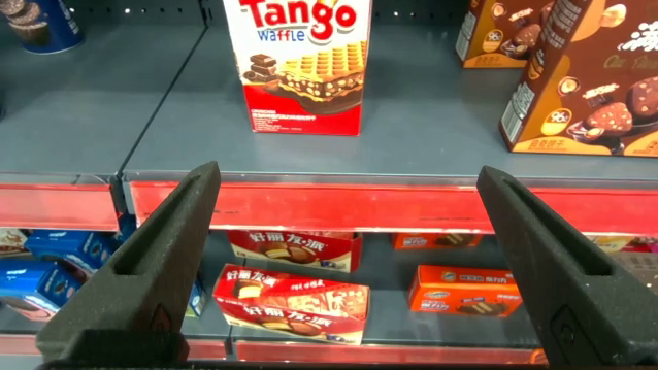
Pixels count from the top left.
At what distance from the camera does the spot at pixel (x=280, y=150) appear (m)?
The camera is 0.313 m from the spot at pixel (x=280, y=150).

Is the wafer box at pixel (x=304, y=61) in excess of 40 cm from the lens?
no

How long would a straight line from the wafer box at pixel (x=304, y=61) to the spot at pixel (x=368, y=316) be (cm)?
Estimated: 51.0 cm.

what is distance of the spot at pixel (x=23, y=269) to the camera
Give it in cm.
About 53.6 cm from the camera.

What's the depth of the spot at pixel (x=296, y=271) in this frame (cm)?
Approximately 69.2 cm.

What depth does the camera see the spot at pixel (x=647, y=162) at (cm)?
29.4 cm, roughly.

